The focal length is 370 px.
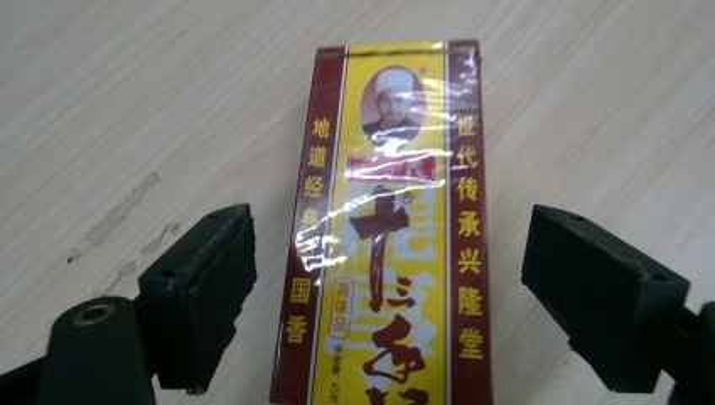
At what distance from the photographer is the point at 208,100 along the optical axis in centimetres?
17.0

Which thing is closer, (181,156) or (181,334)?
(181,334)

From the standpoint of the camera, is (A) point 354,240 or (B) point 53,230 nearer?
(A) point 354,240

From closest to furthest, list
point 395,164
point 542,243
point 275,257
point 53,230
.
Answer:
point 542,243 < point 395,164 < point 275,257 < point 53,230

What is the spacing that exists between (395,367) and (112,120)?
0.566 feet

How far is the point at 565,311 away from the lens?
8.0 cm

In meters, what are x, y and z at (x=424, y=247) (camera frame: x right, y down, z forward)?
(0.019, 0.013, 0.104)

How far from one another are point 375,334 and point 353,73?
84 millimetres

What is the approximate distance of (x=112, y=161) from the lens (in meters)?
0.168

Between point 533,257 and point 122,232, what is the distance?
0.158m

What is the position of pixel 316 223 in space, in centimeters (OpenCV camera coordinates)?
(-1.3, 0.6, 11.1)

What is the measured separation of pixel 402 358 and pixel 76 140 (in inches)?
7.16

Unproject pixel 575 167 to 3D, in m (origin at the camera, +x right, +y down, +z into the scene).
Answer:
(0.079, -0.013, 0.132)

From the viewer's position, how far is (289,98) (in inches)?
6.41

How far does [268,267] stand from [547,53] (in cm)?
14.1

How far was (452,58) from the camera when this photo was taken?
0.120m

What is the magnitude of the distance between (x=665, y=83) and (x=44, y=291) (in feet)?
0.855

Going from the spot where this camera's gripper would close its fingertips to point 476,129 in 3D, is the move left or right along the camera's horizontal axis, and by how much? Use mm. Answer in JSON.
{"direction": "right", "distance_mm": 27}

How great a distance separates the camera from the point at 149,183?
161 millimetres

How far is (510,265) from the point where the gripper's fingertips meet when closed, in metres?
0.046

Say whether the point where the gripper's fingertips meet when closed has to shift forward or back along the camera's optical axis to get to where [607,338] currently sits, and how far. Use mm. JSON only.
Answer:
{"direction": "back", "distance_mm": 44}

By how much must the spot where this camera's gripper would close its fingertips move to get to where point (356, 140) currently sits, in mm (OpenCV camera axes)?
(-10, -27, 4)

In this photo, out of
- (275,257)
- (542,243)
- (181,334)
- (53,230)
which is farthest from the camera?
(53,230)

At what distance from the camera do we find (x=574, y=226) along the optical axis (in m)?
0.080

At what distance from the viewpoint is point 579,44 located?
0.485 feet

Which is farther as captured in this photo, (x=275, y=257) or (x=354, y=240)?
(x=275, y=257)

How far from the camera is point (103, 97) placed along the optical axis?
7.15 inches
